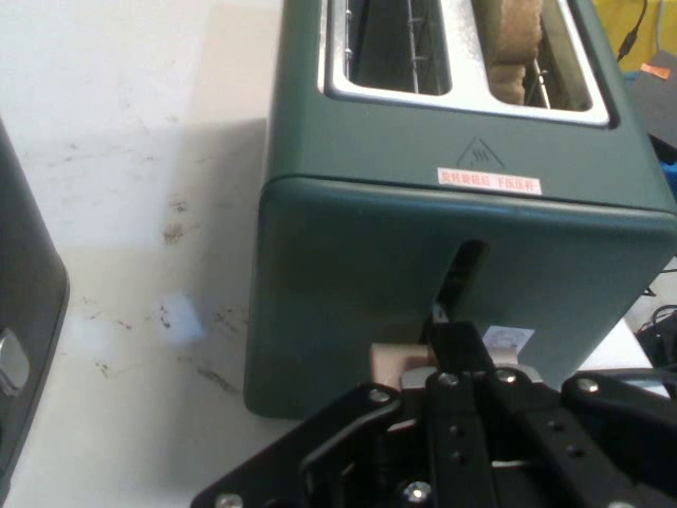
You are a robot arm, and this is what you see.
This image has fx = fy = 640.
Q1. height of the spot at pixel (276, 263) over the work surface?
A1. 0.12 metres

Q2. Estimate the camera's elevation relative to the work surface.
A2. 0.28 metres

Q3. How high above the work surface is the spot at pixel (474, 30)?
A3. 0.16 metres

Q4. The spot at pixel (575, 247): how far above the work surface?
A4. 0.15 metres

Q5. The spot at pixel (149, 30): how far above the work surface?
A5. 0.00 metres

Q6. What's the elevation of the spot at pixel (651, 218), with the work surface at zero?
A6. 0.16 metres

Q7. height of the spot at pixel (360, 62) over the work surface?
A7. 0.08 metres

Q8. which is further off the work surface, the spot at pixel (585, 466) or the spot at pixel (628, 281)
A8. the spot at pixel (585, 466)

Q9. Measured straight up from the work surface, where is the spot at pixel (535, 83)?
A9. 0.13 metres

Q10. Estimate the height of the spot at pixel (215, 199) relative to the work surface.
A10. 0.00 metres

